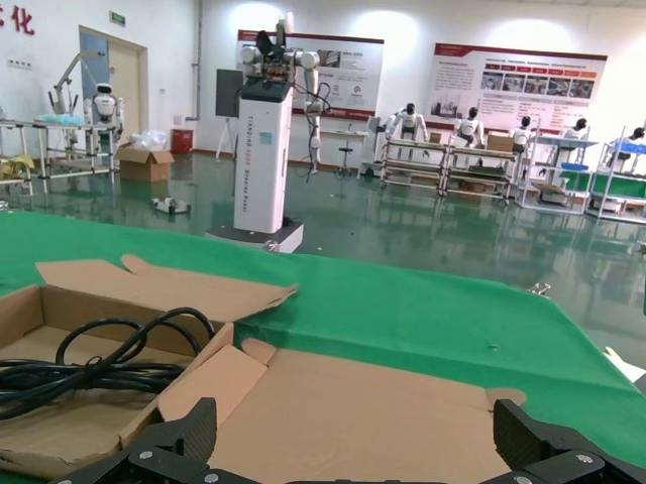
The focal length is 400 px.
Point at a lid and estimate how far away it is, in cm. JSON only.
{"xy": [227, 299], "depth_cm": 54.0}
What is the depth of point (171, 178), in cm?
530.7
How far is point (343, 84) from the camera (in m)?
6.331
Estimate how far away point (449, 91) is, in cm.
617.2
